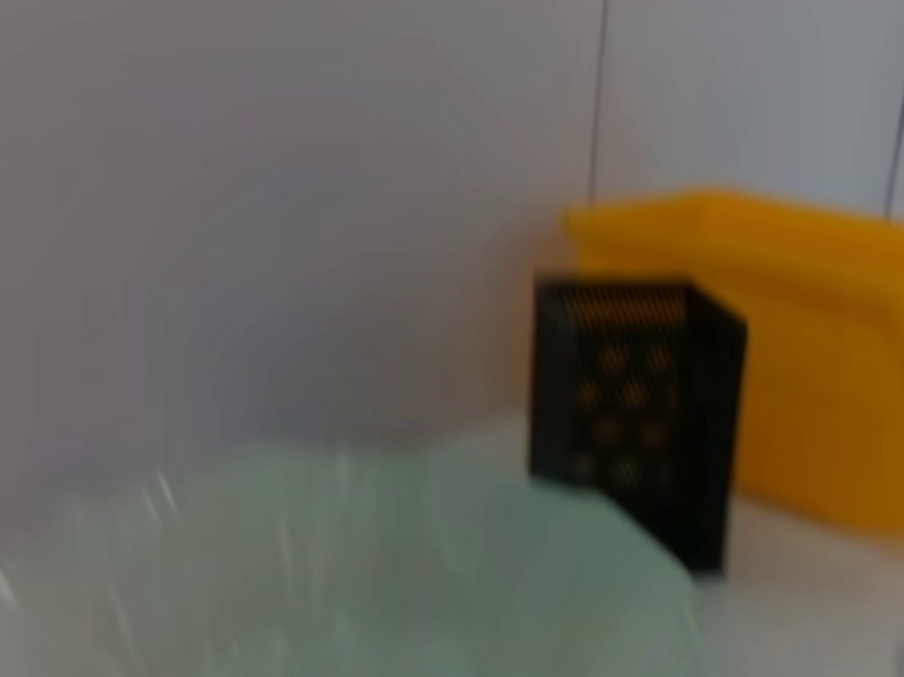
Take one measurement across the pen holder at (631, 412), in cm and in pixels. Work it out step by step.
Real size ≈ 8.9 cm
Edge pixels: (529, 414), (735, 430)
Size in the image = √((735 − 529)² + (430 − 414)²) = 207 px
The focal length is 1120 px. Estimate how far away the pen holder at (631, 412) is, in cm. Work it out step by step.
Depth = focal length × real size / size in the image = 1120 × 8.9 / 207 = 48.2 cm
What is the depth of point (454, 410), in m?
0.61
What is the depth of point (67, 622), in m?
0.34
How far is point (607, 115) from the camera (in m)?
0.65
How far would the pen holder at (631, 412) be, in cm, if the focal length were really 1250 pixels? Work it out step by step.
Depth = focal length × real size / size in the image = 1250 × 8.9 / 207 = 53.7 cm
